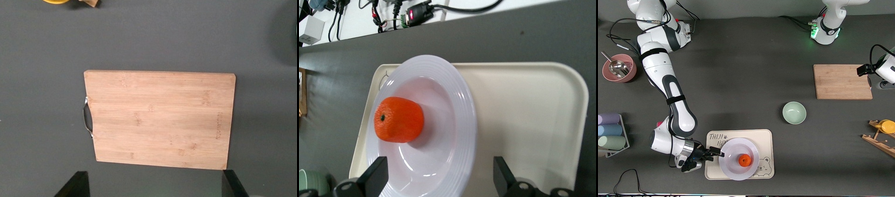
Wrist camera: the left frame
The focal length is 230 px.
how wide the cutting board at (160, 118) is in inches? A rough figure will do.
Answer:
The cutting board at (160, 118) measures 13 inches across.
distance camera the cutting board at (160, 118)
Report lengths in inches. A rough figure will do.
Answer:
The camera sees the cutting board at (160, 118) at a depth of 21 inches.
